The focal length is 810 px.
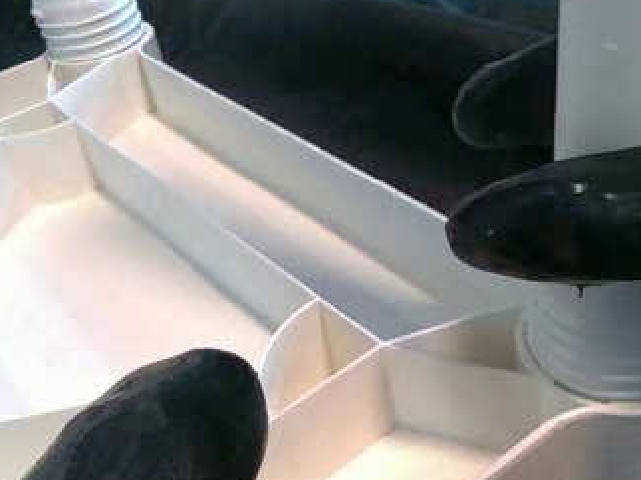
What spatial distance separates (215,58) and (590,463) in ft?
1.071

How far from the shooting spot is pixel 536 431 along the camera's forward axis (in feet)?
0.614

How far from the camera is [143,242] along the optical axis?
31.9cm

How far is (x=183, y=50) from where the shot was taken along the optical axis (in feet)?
1.535

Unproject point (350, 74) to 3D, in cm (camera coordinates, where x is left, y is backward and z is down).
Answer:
(-1.7, -42.9, -8.5)

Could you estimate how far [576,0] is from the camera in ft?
0.506

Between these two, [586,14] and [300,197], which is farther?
[300,197]

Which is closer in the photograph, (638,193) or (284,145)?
(638,193)

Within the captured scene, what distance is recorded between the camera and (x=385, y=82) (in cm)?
41.6

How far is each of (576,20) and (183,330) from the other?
169mm

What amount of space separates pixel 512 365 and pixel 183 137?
222mm

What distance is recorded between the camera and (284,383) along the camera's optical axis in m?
0.229

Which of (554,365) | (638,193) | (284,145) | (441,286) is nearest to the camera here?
(638,193)

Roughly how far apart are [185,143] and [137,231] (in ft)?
0.237

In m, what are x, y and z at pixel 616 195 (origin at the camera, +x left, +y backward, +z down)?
(-0.054, -0.141, -0.008)

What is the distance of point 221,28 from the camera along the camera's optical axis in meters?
0.487

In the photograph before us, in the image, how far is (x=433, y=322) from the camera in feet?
0.843

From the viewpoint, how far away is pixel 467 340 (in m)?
0.217

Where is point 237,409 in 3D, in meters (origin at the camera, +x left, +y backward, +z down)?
(0.009, -0.093, 0.020)

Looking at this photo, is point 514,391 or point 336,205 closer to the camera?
point 514,391

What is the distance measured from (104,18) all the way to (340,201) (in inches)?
6.69

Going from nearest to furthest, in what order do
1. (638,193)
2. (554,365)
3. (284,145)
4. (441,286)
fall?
(638,193)
(554,365)
(441,286)
(284,145)
